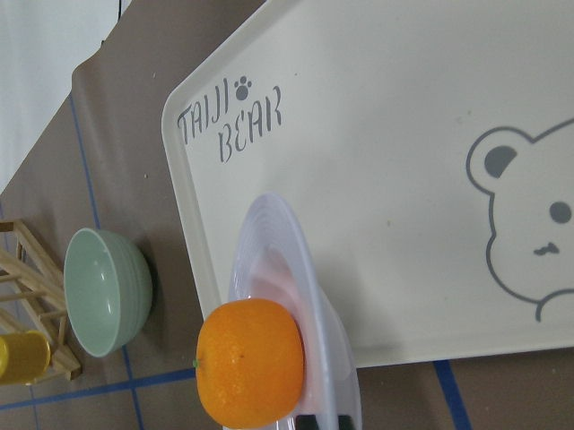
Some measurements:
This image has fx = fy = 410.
How much distance separates the camera from the surface at column 209, row 253 in metres?
0.390m.
distance the surface at column 56, row 293 and the surface at column 514, row 182
[metres]
0.593m.
how far apart the surface at column 99, row 236 and the surface at column 550, row 359
[metres]
0.392m.
dist the surface at column 209, row 253 to the surface at column 129, row 142 in metres?
0.185m.
